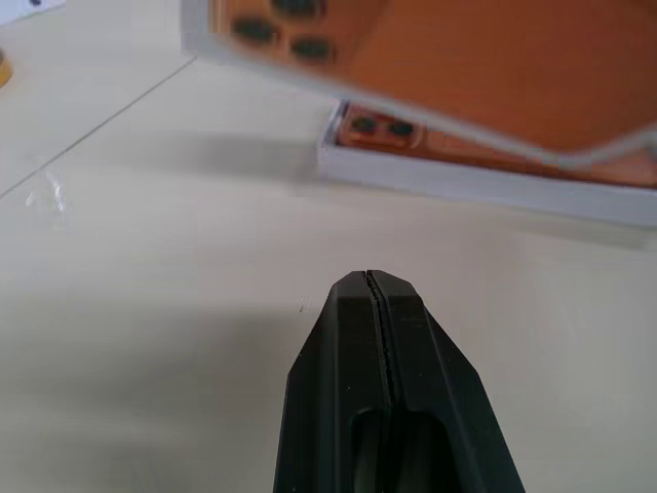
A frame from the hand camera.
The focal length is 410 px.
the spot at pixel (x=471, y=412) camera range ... 2.3 inches
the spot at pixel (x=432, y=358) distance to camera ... 2.5 inches
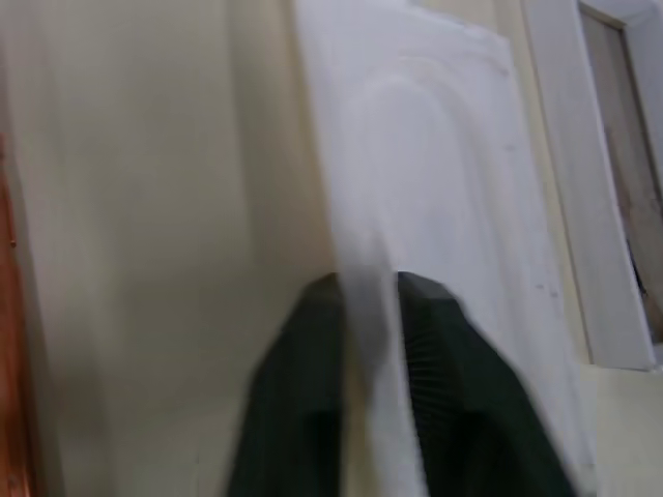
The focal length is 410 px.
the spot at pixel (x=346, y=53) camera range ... 4.5 inches
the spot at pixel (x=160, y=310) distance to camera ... 3.4 inches
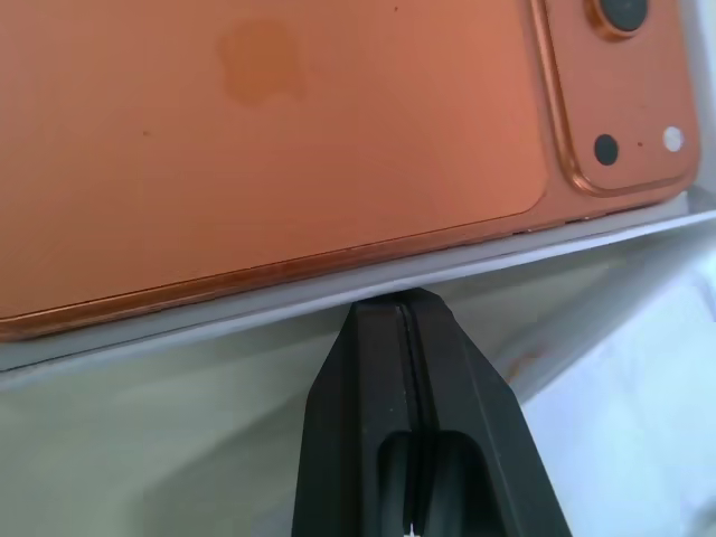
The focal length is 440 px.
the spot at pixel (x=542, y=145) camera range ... 3.5 inches
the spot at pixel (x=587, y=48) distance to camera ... 3.7 inches
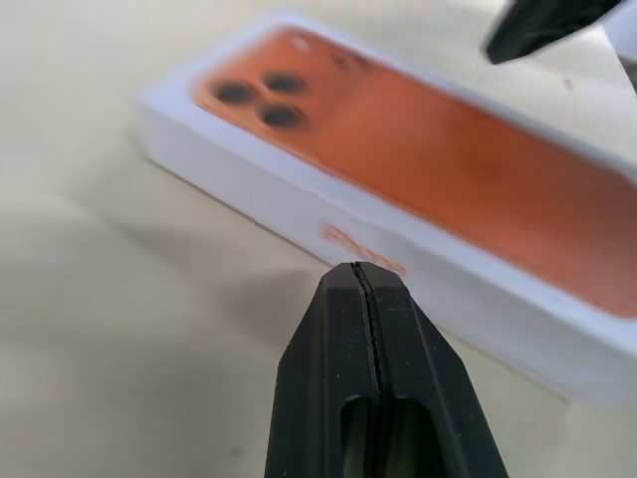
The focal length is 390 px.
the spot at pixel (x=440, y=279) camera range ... 4.0 inches
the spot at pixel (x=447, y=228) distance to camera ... 4.0 inches
